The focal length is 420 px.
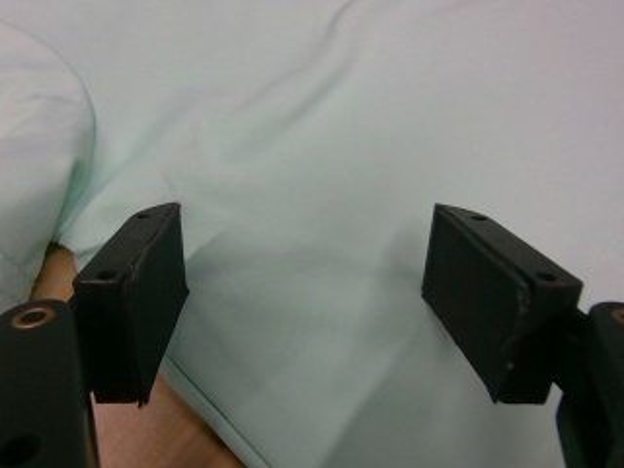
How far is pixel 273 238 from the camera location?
0.14 meters

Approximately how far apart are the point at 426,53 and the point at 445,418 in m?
0.14

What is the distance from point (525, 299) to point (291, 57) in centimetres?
13.8

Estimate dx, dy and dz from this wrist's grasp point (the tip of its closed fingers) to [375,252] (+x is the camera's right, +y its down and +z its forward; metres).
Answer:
(0.022, -0.001, 0.029)

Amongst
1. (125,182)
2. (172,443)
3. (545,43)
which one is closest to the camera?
(172,443)

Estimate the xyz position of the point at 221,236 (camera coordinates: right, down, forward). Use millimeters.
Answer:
(-31, 1, 140)

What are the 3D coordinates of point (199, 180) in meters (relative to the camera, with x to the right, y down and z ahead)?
(-0.040, -0.019, 0.149)

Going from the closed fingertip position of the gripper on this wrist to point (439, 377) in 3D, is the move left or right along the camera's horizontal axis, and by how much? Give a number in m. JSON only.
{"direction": "right", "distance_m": 0.039}

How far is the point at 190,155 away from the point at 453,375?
11.4cm

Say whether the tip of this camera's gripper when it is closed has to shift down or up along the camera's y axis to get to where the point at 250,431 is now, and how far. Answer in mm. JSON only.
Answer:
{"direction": "down", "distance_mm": 52}

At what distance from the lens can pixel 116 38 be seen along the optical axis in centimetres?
17.3

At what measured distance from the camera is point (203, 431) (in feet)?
0.41

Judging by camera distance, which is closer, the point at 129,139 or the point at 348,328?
the point at 348,328

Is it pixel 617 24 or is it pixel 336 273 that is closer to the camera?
pixel 336 273

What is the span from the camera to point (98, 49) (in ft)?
0.56

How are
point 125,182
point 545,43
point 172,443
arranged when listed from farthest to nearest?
point 545,43 > point 125,182 > point 172,443

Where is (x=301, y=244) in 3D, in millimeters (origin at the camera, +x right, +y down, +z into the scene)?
(-4, 4, 142)

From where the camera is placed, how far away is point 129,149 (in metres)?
0.15

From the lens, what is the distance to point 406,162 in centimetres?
16.0

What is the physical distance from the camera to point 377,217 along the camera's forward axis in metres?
0.15

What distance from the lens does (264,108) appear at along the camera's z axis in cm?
16.0

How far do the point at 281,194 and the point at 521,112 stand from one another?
0.323 ft

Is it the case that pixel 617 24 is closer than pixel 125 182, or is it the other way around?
pixel 125 182

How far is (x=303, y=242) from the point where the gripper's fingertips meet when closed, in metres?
0.03

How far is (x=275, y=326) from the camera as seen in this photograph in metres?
0.13

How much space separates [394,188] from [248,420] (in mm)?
92
